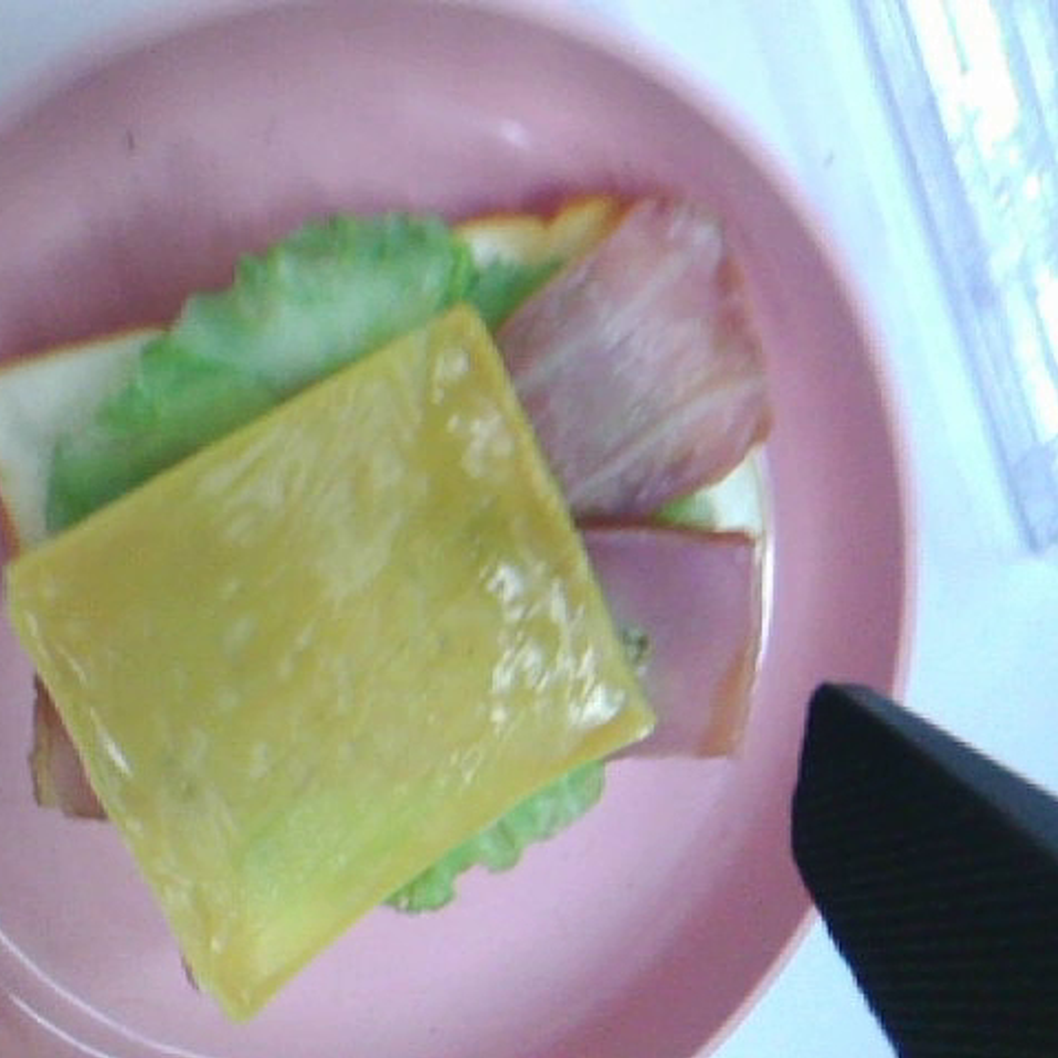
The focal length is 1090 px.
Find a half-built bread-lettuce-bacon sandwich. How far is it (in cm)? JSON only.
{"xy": [376, 562], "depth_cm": 17.0}
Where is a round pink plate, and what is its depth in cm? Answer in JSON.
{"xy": [180, 144], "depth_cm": 18.3}
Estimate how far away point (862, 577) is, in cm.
22.2
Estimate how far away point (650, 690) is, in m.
0.192
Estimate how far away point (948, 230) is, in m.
0.248
